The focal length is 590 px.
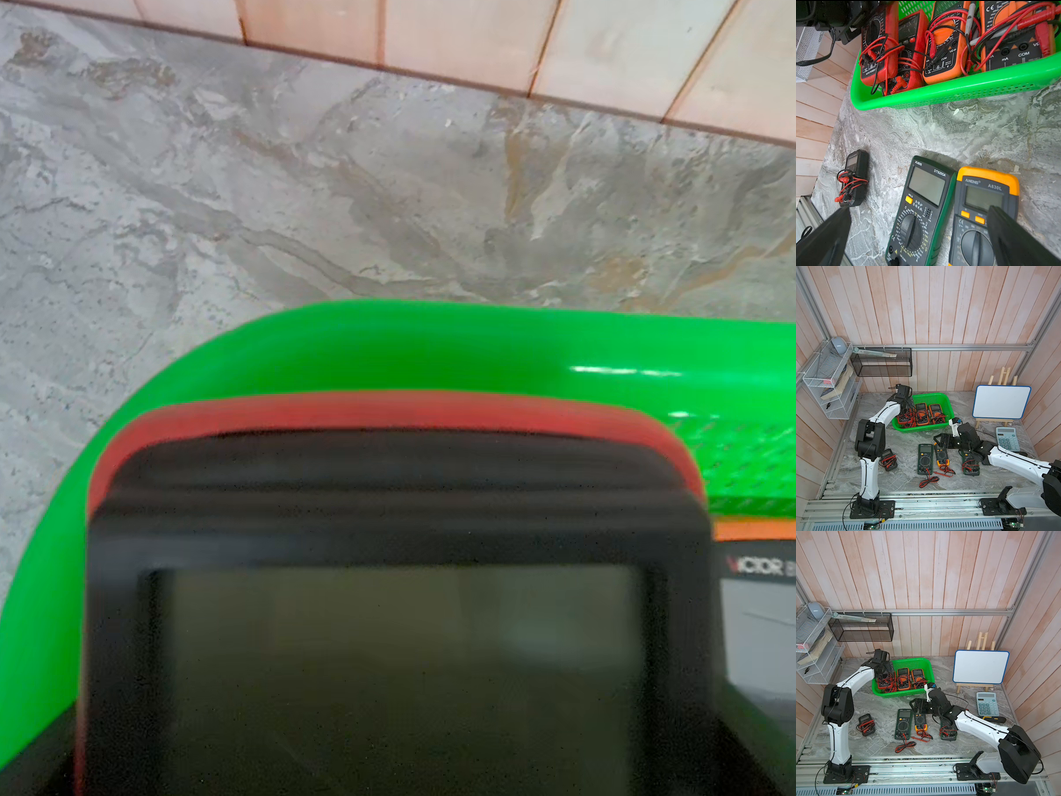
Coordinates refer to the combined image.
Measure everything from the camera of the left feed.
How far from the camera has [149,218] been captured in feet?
0.76

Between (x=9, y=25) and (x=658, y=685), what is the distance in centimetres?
32.4

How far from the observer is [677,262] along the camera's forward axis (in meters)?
0.23

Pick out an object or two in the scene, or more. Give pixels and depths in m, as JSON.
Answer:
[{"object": "red multimeter", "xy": [391, 472], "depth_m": 0.066}]

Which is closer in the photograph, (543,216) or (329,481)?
(329,481)

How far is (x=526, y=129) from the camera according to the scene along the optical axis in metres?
0.25

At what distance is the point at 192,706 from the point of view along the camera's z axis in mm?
64

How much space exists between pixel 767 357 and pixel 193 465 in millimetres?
113

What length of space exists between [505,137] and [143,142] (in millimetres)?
150

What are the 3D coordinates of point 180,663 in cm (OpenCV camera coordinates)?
(-2.3, 2.6, 6.4)

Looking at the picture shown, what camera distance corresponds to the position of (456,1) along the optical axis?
0.23 metres

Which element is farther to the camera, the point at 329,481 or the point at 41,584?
the point at 41,584

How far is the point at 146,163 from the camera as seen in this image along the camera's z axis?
0.776 feet

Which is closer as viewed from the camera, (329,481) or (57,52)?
(329,481)

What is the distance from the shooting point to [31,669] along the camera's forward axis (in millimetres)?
104

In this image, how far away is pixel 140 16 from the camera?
0.859ft

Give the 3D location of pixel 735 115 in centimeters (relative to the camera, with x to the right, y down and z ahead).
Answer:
(14.8, -11.6, 25.3)

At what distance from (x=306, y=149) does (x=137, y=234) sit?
74 millimetres
